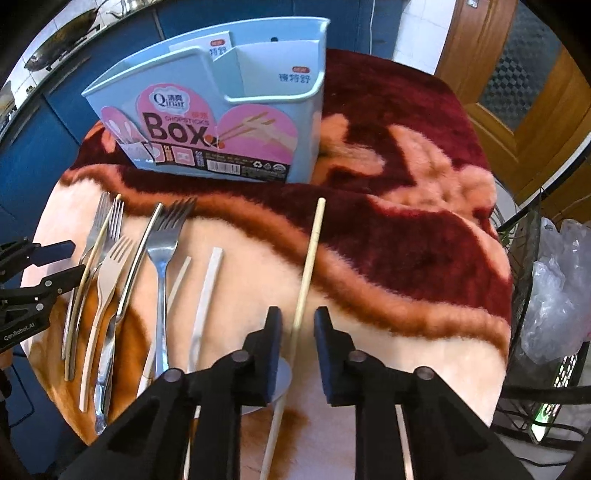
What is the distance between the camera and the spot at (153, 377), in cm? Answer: Around 11.0 centimeters
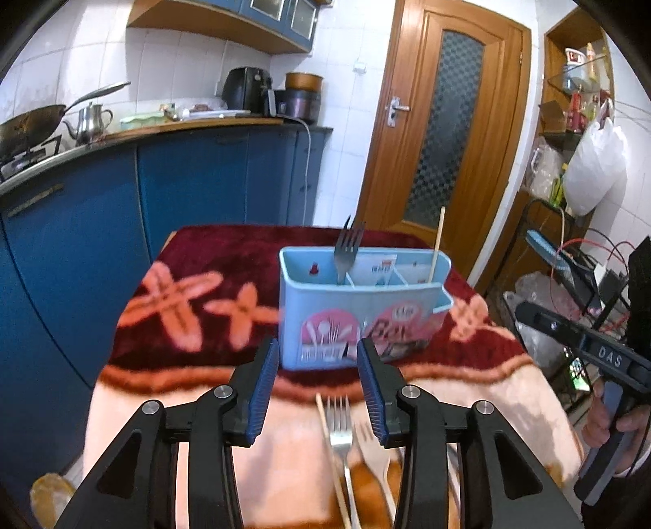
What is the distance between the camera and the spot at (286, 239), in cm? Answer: Around 45.9 centimeters
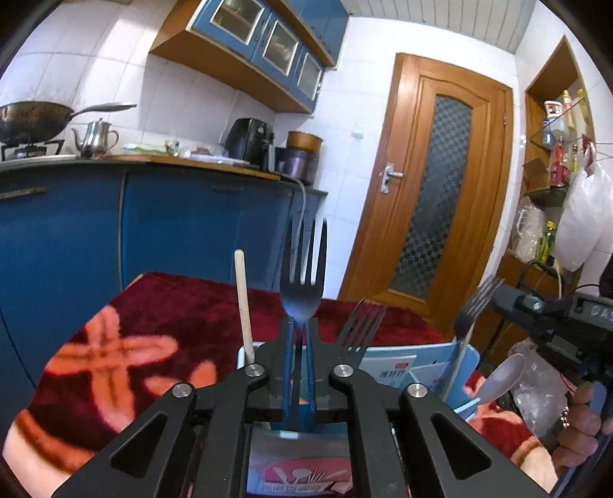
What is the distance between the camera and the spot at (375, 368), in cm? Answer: Around 14.8 centimeters
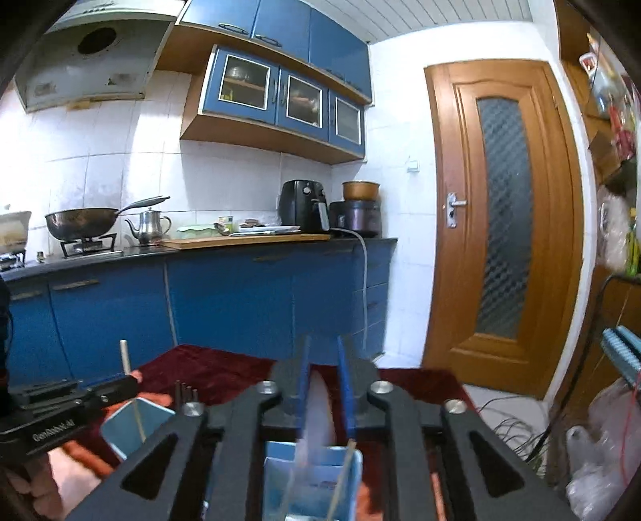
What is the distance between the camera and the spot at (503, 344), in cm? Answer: Around 99.7 centimeters
